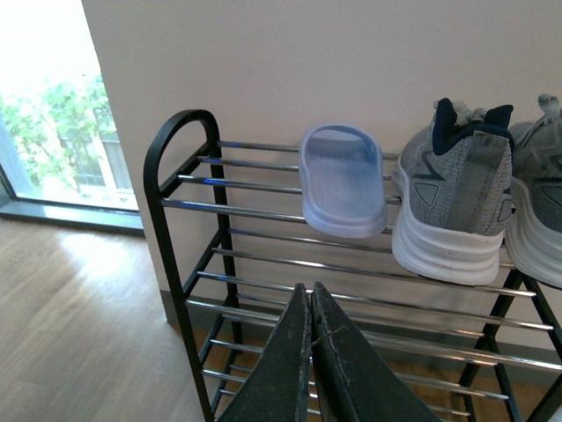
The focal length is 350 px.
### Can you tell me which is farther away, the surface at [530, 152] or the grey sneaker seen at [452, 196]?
surface at [530, 152]

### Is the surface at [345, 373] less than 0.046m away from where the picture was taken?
No.

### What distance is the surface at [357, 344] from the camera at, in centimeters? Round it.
7

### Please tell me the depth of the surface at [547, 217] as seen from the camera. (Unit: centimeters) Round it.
26

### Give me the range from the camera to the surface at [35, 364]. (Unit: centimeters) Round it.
86

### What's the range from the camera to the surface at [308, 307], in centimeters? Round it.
8

